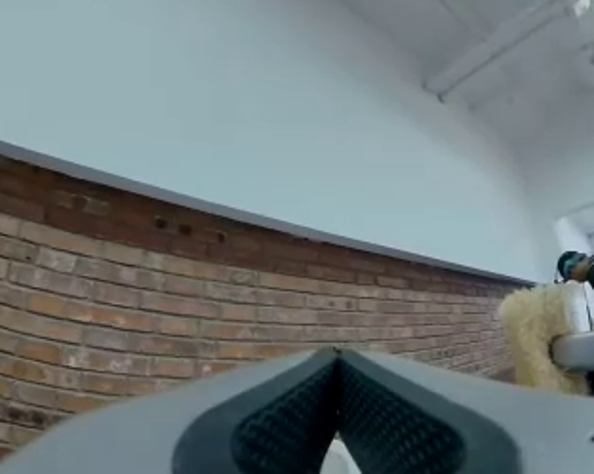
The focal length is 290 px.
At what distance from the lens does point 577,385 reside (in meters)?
0.137

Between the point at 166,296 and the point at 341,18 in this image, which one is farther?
the point at 341,18

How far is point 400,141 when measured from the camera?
1493 mm

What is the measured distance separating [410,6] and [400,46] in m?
0.349

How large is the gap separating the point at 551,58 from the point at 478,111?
3.067 feet

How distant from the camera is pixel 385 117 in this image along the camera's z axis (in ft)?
4.880

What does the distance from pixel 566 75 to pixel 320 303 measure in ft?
11.056

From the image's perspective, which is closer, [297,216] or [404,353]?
[297,216]

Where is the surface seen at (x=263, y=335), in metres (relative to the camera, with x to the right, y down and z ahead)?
(-0.115, 0.335, 0.961)

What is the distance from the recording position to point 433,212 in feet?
4.824

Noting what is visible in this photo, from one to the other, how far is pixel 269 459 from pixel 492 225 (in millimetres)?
2336

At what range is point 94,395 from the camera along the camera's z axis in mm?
664

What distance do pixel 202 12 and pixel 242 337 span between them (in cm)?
129.4

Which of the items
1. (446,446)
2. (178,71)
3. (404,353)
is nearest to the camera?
(446,446)

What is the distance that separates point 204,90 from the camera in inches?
36.40

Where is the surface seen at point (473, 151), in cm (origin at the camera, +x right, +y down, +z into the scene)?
(148.9, -71.8, 209.8)

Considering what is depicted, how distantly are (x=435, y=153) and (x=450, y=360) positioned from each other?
1285mm

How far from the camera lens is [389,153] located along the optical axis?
4.585 feet

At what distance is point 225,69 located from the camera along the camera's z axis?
0.995 meters

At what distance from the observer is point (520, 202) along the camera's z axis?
2512mm

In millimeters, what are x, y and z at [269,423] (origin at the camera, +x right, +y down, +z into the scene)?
(-8, 48, 69)

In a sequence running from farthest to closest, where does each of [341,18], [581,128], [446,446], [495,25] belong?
[581,128] → [495,25] → [341,18] → [446,446]
